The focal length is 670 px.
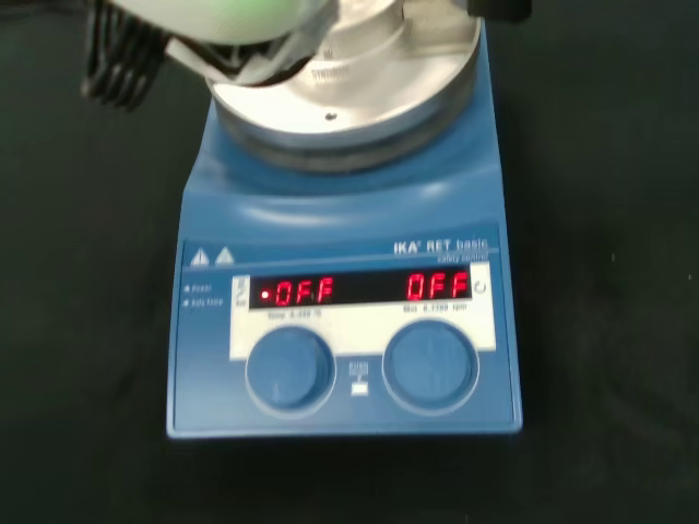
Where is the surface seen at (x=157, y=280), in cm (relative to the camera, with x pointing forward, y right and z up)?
(38.5, -11.2, -1.0)

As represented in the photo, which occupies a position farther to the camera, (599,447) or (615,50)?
(615,50)

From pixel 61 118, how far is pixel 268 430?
0.989 feet

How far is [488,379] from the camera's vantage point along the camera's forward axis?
0.290 meters

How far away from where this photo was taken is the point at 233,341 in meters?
0.312

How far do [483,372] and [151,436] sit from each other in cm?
16.7

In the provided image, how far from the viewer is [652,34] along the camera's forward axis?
1.447 ft

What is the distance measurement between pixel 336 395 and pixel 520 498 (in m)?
0.092

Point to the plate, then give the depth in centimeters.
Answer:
(350, 97), 32.0 centimeters

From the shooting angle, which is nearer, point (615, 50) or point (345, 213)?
point (345, 213)

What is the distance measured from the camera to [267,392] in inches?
11.61

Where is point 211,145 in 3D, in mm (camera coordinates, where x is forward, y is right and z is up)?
(362, -76, 64)

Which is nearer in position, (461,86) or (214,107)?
(461,86)

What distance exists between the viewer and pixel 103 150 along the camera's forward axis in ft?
1.482

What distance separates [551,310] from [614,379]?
0.147 feet

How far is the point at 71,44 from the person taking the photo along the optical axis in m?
0.523

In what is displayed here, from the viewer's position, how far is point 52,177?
44.4 centimetres

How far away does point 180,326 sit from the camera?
319 mm
